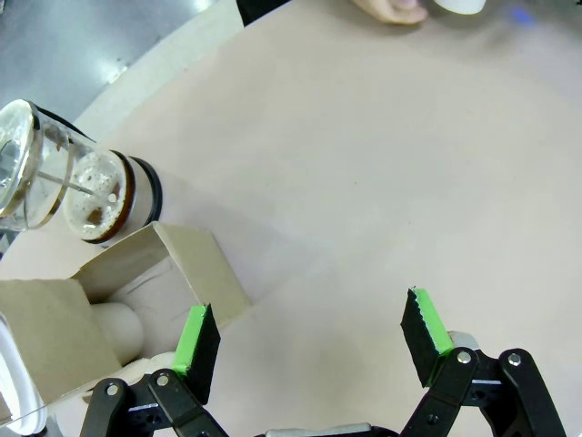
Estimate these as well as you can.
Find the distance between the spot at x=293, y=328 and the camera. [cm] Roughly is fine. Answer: roughly 28cm
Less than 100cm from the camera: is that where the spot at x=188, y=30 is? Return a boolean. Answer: false
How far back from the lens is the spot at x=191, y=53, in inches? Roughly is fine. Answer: roughly 55in
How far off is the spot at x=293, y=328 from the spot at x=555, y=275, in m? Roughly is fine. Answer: roughly 0.26m
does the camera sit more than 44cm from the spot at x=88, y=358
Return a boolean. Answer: false
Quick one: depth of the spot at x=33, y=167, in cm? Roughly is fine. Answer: roughly 16cm
